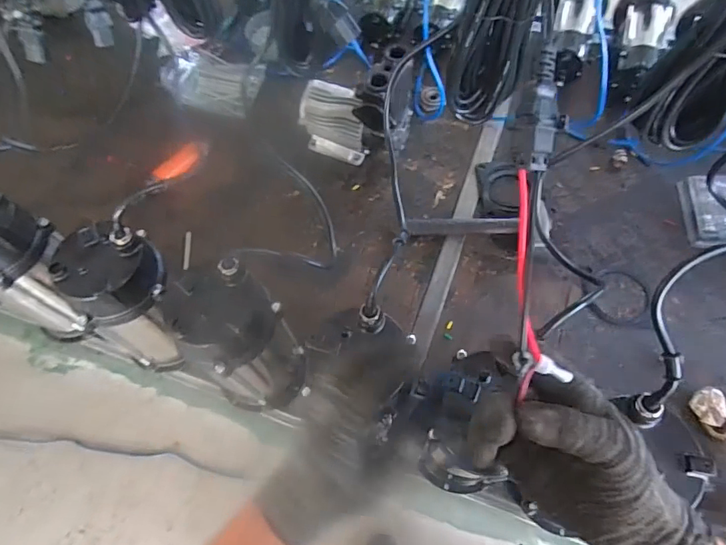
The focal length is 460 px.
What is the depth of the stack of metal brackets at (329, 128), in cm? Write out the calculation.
Endpoints: (332, 83), (333, 158)
Actual size ≈ 14.8 cm
Apparent size = √((333 − 332)² + (158 − 83)²) = 75 px
Distance from the camera = focal length × actual size ÷ apparent size = 460 × 14.8 ÷ 75 = 90.8 cm
